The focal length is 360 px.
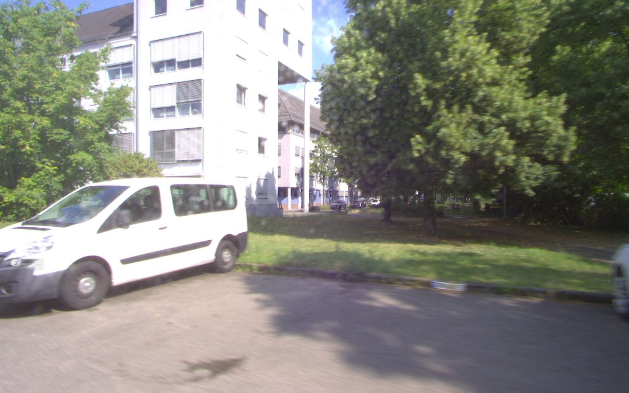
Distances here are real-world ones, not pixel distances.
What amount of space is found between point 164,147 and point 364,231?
15.7 m

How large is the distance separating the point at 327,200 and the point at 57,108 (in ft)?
178

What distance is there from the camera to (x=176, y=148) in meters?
24.5

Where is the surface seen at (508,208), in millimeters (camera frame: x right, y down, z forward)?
(14974, 867, 28616)

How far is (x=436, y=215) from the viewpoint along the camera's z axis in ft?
90.0

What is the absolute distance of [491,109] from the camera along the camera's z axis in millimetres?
11028

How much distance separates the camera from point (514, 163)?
10.1 m

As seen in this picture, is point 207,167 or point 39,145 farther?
point 207,167

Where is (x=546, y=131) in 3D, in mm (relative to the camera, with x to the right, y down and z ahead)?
(5988, -1631, 9626)

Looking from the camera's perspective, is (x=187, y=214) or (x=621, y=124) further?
(x=621, y=124)

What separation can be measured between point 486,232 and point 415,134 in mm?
8769

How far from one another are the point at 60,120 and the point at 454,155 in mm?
13076

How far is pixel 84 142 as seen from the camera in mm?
12167

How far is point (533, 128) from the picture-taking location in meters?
9.84

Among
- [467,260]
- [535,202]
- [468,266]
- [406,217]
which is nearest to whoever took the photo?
[468,266]

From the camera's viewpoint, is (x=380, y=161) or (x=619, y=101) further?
(x=619, y=101)

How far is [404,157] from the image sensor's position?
33.9 ft

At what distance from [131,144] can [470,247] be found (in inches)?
933

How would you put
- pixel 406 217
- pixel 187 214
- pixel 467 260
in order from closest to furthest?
pixel 187 214 < pixel 467 260 < pixel 406 217

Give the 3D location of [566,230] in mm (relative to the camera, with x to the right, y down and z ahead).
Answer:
(12463, 1613, 18457)

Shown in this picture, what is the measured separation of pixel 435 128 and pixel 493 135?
5.05 feet

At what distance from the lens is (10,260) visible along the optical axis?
15.4ft

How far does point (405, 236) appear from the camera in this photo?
1501cm
